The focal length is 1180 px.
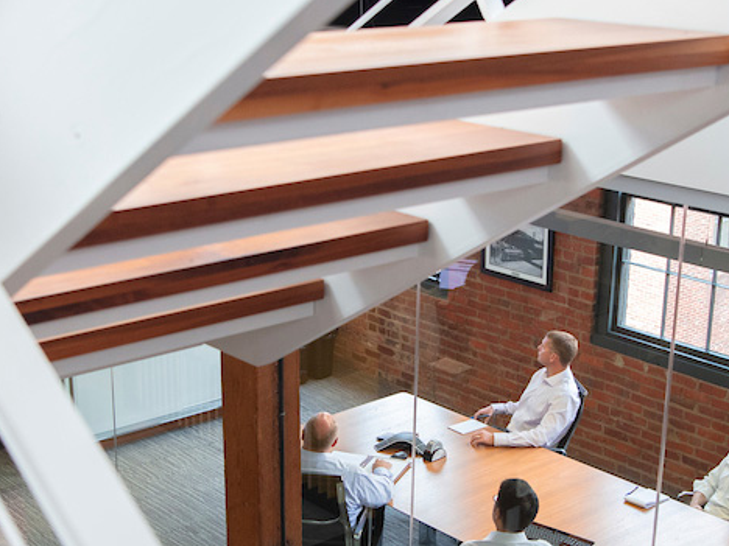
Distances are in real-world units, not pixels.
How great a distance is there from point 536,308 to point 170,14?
3.13 meters

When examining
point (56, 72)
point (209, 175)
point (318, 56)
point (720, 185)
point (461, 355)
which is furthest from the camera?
point (461, 355)

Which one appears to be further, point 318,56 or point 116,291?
point 116,291

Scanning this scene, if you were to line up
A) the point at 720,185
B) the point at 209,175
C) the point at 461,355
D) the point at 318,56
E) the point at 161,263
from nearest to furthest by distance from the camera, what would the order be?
1. the point at 318,56
2. the point at 209,175
3. the point at 161,263
4. the point at 720,185
5. the point at 461,355

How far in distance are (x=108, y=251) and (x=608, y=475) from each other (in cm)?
271

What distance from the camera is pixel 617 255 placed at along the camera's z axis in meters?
3.76

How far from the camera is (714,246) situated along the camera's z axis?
347 centimetres

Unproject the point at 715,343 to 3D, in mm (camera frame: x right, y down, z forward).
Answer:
(1045, 210, 3489)

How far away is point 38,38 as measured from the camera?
42.8 inches

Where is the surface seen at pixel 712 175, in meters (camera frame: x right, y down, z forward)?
(1.00, -0.28, 3.38)

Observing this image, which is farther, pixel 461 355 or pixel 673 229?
pixel 461 355

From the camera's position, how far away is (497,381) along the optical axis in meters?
4.14

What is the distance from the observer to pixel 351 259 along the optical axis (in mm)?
2148

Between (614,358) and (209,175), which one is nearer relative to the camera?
(209,175)

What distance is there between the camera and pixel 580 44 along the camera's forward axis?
143cm

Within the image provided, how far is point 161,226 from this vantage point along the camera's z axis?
4.84 feet

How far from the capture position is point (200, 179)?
160cm

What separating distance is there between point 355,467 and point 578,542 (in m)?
0.99

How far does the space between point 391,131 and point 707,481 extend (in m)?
2.12

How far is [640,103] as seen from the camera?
1.74 m

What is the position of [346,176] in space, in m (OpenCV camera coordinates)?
(-0.02, -0.13, 1.56)

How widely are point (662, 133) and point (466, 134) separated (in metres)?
0.30

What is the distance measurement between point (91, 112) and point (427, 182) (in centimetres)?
68
